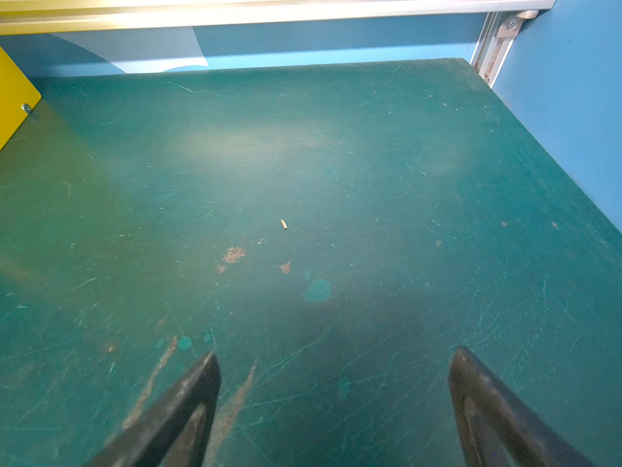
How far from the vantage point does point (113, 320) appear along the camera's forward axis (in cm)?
18.1

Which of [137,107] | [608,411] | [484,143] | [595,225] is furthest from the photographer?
[137,107]

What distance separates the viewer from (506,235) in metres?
0.195

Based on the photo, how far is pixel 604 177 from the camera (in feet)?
0.671

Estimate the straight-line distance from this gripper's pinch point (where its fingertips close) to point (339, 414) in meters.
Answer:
0.066

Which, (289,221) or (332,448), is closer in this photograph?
(332,448)

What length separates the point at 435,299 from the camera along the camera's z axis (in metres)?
0.173

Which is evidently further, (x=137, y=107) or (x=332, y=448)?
(x=137, y=107)

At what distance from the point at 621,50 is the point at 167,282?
396 millimetres

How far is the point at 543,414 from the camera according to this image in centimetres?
13.7

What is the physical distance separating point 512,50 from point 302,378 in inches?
16.59

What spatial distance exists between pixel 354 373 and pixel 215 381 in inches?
3.30

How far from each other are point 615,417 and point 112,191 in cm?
37.6

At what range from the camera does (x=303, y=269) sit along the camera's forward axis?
0.627ft

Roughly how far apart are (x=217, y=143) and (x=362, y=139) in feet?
0.499

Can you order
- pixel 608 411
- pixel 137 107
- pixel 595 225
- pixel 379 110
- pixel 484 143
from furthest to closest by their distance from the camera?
pixel 137 107, pixel 379 110, pixel 484 143, pixel 595 225, pixel 608 411

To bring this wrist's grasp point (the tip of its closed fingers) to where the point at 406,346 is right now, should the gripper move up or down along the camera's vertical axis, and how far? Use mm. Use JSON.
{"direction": "down", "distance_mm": 20}

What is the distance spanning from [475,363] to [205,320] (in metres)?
0.152

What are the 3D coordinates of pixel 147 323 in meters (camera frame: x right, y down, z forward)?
(-0.103, 0.052, 0.178)

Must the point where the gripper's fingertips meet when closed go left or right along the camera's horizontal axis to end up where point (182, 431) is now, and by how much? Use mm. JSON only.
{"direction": "left", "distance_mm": 43}

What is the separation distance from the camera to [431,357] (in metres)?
0.155

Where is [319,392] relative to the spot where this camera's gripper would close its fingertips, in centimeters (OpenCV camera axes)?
(0.0, 3.8, 5.3)

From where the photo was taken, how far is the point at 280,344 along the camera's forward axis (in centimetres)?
16.5

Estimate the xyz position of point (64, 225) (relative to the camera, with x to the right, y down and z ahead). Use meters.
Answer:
(-0.198, -0.007, 0.226)

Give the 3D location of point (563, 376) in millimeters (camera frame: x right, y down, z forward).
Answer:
(144, 76, 145)

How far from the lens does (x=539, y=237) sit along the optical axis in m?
0.193

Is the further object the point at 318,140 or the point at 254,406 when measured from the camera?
the point at 318,140
